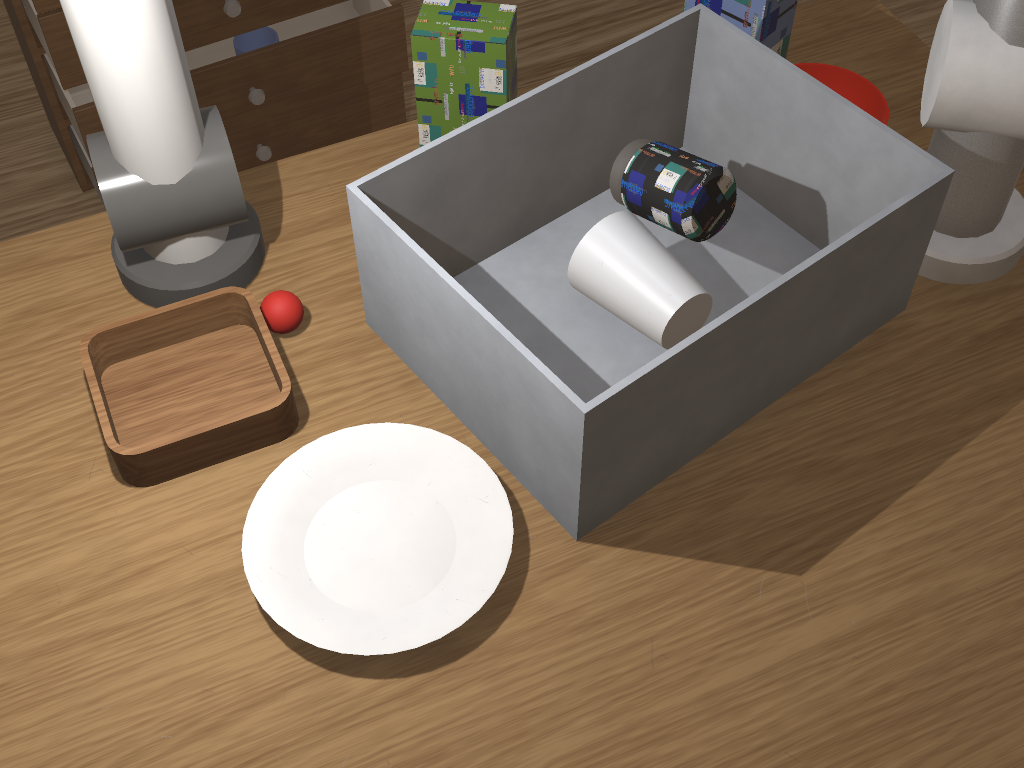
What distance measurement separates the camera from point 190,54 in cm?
222.9

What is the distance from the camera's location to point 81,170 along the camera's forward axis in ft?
7.296

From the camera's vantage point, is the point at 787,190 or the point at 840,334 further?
the point at 787,190

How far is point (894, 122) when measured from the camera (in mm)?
1321

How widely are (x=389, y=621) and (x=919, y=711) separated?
398 millimetres

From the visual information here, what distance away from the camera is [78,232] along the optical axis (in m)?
1.227

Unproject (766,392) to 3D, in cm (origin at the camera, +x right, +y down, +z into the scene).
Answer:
(21.7, 0.7, 106.3)

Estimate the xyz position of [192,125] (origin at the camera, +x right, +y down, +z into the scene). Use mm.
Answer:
(-270, -218, 1051)

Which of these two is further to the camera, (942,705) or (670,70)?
(670,70)

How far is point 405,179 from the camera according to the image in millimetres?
1049

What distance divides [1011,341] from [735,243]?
26.7cm

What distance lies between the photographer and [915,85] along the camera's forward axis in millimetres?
1359

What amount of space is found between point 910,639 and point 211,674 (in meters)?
0.529

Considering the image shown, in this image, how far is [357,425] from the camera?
1.076 meters

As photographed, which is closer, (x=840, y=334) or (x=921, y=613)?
(x=921, y=613)

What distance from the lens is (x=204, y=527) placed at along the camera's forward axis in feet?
3.323

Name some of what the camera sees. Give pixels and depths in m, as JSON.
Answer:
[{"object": "jar", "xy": [673, 189], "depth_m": 1.061}, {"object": "tray", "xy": [188, 386], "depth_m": 1.101}]

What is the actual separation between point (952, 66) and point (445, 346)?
47.6 cm
